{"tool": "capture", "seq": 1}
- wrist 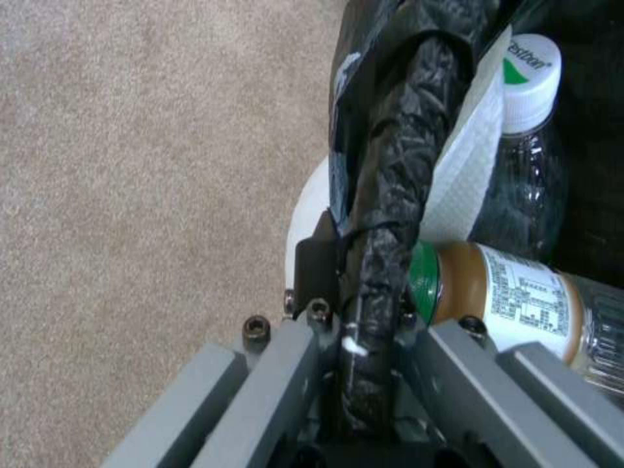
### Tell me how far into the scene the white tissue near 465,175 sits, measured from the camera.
It's roughly 5.2 inches from the lens.

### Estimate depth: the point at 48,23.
Close to 16.0 inches.

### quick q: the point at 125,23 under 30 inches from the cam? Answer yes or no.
yes

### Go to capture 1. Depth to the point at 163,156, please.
About 17.2 inches from the camera.

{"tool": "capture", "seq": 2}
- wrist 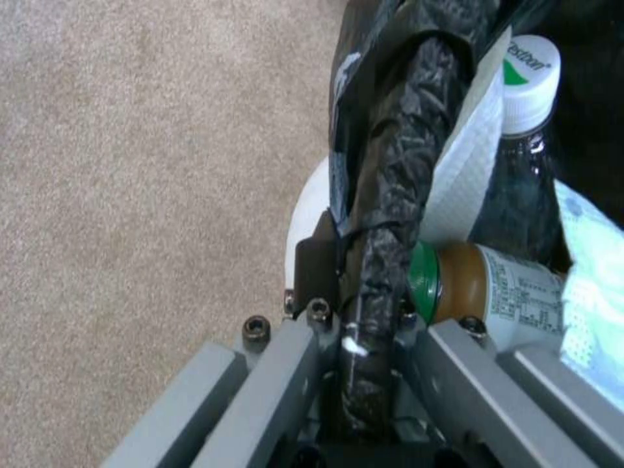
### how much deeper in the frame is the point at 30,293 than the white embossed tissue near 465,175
My estimate is 8.2 inches.

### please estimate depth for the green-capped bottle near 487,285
5.7 inches, roughly.

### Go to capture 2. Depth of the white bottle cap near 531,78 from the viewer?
About 5.1 inches from the camera.

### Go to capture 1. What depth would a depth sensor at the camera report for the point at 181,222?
16.8 inches.

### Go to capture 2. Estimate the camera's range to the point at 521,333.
I'd say 5.6 inches.

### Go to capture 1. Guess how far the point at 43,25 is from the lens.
15.9 inches or so.

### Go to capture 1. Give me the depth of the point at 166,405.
That's 2.7 inches.

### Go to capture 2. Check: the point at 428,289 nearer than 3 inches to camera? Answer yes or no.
no

